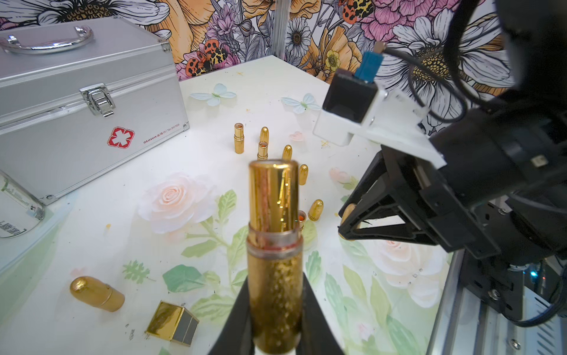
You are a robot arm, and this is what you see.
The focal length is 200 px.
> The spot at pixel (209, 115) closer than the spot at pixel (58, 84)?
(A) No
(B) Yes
A
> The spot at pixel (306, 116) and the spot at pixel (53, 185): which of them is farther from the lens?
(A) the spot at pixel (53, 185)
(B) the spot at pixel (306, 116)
B
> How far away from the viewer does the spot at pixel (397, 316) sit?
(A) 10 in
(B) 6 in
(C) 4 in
A
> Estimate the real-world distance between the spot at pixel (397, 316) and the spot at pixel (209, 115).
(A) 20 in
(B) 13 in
A
